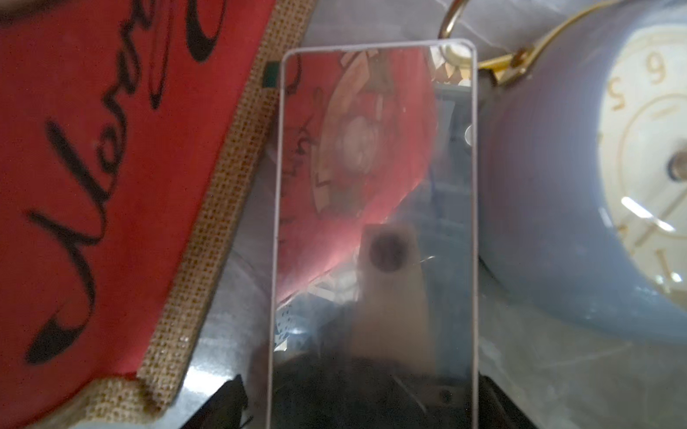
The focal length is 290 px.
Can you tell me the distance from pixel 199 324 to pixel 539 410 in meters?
0.128

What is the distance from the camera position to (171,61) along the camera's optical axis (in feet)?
0.256

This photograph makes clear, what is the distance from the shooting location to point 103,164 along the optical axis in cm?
6.5

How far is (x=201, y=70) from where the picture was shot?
9.0 centimetres

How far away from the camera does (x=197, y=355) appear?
0.101 m

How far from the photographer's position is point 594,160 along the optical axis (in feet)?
0.200

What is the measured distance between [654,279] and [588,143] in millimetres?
38

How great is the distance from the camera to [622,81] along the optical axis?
7.1 centimetres

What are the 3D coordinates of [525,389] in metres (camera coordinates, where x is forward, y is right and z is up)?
(0.106, 0.068, -0.061)

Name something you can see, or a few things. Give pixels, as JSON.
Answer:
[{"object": "mirror-faced alarm clock", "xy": [374, 196]}]

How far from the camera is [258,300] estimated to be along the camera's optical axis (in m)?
0.104

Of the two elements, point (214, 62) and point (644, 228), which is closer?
point (644, 228)

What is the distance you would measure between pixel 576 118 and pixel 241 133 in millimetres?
98

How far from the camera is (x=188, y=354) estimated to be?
9.9 centimetres

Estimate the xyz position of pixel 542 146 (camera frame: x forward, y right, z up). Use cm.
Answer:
(6.9, 4.7, 1.5)

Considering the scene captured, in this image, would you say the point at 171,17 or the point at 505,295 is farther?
the point at 505,295

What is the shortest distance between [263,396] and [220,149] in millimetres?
83

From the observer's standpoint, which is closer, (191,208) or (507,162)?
(507,162)
